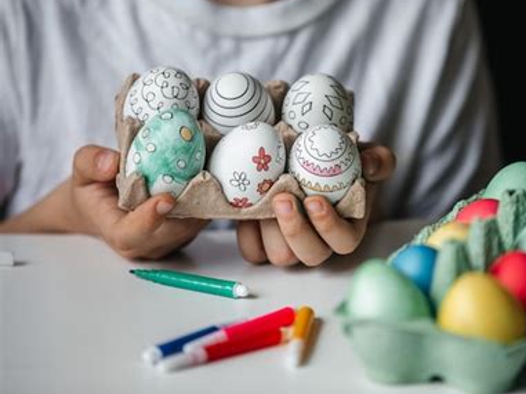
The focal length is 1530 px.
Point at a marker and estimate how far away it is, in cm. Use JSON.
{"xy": [220, 351], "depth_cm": 84.3}
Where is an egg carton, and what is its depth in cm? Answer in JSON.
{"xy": [206, 184], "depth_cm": 93.6}
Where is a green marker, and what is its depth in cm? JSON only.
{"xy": [193, 282], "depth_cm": 94.9}
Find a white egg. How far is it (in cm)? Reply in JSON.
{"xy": [247, 162], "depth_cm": 93.4}
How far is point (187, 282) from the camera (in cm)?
95.0
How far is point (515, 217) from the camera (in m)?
0.86
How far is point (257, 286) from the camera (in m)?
0.96
